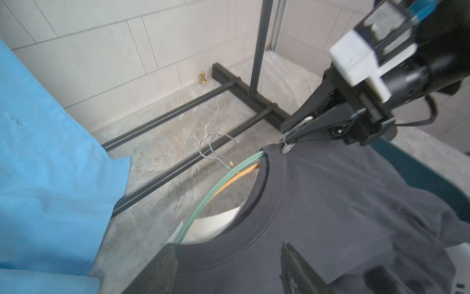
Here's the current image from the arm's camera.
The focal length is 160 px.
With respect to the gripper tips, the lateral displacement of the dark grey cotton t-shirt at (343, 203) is 147 mm to the right.
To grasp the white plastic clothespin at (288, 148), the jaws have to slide right.
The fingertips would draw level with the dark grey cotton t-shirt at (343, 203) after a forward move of 98 mm.
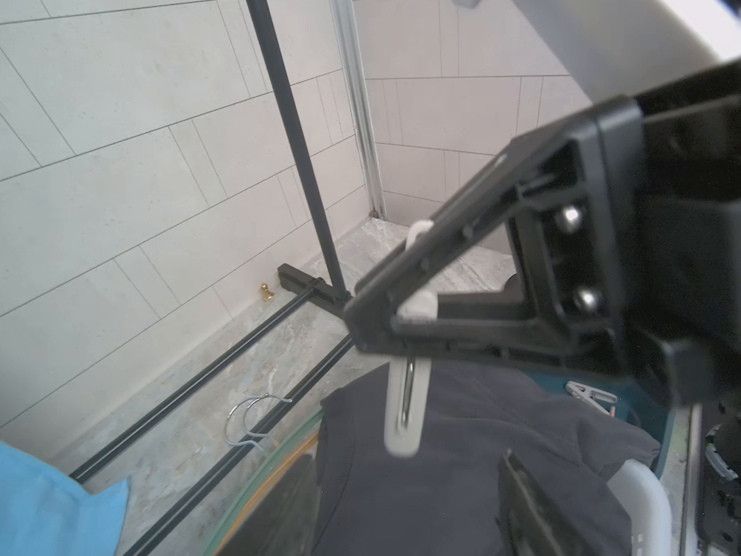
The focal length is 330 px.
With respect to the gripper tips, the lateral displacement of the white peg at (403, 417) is 3 mm to the left.
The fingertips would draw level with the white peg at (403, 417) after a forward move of 26 mm.
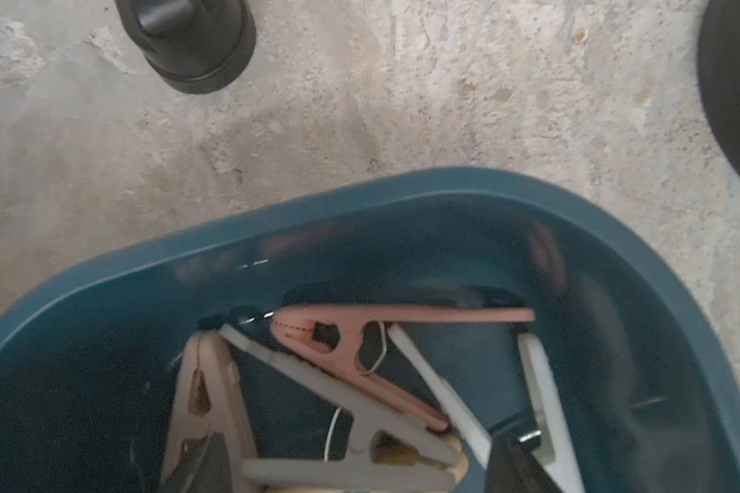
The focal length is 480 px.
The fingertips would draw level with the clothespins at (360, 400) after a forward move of 34 mm.
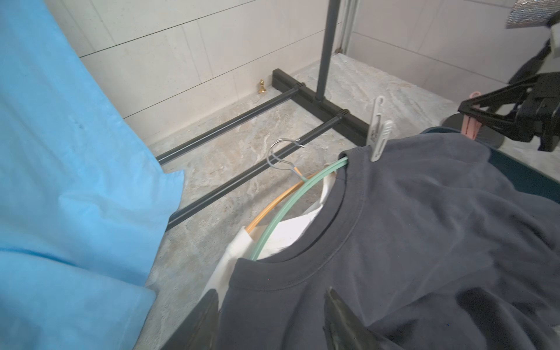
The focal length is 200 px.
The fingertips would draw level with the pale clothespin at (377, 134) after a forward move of 179 mm.
